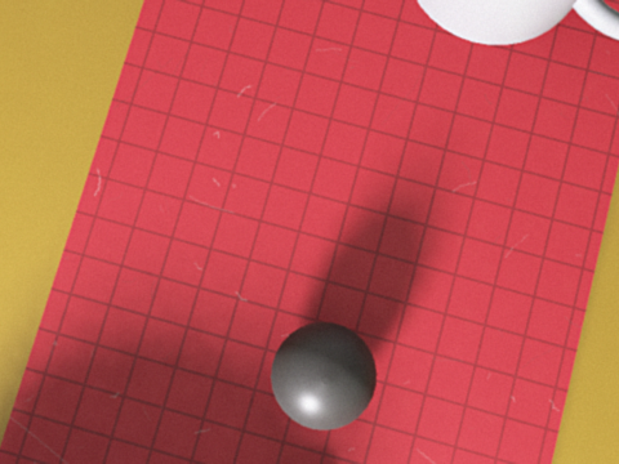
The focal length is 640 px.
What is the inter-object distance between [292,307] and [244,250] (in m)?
0.033

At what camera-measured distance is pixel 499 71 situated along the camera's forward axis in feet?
0.974

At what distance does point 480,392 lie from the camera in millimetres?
280

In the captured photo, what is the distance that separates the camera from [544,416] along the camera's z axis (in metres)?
0.279

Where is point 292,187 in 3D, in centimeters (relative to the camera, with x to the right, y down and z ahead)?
(-0.8, -2.0, 28.9)

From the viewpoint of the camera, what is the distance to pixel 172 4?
0.298 meters

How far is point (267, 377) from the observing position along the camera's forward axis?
0.279m

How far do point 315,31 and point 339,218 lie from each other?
89mm

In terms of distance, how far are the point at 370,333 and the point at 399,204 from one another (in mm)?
59

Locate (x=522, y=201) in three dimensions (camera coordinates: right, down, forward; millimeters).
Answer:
(97, -14, 290)

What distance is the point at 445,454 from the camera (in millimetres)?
277

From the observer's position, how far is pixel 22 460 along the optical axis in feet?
0.895

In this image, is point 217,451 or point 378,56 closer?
point 217,451

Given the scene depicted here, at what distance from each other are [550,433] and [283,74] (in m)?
0.200

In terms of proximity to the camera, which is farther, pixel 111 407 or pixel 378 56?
pixel 378 56

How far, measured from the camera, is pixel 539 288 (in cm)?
28.6
